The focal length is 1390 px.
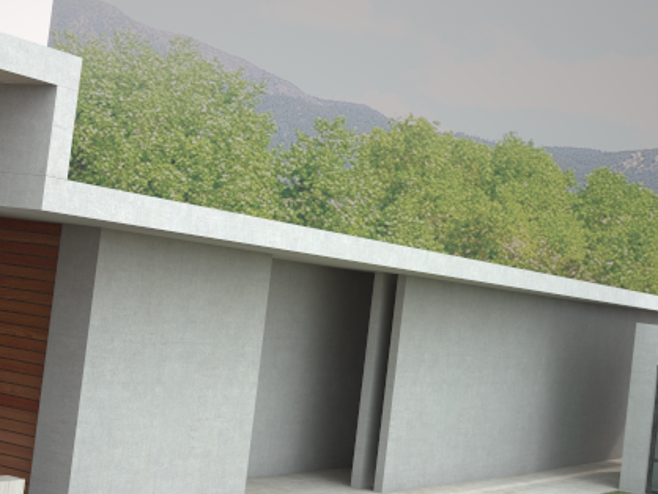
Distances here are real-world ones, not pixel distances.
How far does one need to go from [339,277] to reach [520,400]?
185 inches

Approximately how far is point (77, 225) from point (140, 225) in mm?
2317

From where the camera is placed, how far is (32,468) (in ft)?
43.3

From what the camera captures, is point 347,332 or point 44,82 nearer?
point 44,82

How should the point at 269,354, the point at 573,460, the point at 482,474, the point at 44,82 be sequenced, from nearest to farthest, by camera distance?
the point at 44,82 < the point at 269,354 < the point at 482,474 < the point at 573,460

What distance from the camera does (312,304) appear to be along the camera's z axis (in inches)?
791

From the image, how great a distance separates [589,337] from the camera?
2677cm

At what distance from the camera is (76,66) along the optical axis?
33.2 ft

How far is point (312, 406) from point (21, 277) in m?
7.02

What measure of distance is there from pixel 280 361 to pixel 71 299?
662 centimetres

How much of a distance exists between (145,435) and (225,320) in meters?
1.77

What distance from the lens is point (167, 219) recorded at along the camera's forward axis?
1137 cm

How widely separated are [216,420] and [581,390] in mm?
12857

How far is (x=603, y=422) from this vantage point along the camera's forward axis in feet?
92.0

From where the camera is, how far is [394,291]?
65.0ft

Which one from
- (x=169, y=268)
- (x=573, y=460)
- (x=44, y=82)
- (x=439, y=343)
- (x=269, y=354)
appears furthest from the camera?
(x=573, y=460)

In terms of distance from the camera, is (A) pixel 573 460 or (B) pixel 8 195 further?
(A) pixel 573 460

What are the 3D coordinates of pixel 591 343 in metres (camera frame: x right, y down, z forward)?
(4.87, 1.81, 26.89)

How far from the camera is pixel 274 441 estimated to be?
767 inches

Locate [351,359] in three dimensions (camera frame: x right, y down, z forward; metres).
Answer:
(0.33, 1.71, 21.37)

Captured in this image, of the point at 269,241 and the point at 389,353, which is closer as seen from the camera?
the point at 269,241

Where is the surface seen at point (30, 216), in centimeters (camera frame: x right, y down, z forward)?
(-263, -27, 1209)

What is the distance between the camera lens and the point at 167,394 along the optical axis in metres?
14.3
